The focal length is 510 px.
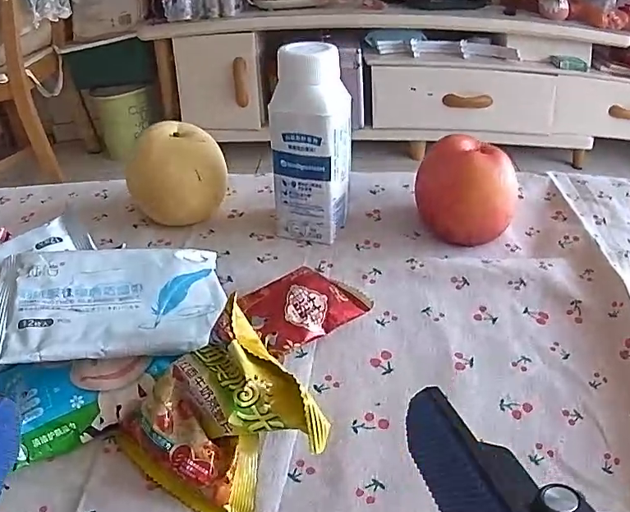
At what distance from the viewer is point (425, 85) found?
4.334 feet

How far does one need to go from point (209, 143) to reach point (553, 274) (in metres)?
0.268

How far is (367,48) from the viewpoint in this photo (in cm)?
133.0

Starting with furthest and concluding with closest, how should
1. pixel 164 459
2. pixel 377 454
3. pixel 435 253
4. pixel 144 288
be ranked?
pixel 435 253 → pixel 144 288 → pixel 377 454 → pixel 164 459

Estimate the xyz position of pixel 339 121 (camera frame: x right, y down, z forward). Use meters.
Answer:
(0.018, -0.086, 0.319)

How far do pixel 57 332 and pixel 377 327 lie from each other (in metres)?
0.177

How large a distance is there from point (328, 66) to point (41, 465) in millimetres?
282

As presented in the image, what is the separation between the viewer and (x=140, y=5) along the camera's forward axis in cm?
134.7

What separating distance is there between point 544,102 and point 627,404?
4.270 feet

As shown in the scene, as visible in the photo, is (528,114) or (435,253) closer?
(435,253)

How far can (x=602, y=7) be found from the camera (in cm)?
117.8

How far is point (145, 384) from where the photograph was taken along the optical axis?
23.4 cm

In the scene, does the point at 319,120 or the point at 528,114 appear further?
the point at 528,114

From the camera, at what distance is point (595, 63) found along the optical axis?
1291mm

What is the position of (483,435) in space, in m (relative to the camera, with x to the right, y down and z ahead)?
(0.085, 0.085, 0.228)

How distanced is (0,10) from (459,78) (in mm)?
1259

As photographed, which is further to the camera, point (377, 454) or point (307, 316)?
point (307, 316)

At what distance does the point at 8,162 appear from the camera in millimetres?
1613

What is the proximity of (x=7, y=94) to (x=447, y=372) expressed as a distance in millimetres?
1397

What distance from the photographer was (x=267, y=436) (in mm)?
231

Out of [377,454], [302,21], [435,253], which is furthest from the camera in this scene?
[302,21]

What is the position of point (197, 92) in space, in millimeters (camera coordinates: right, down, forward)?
(-327, -475, 1382)

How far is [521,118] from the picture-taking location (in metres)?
1.350
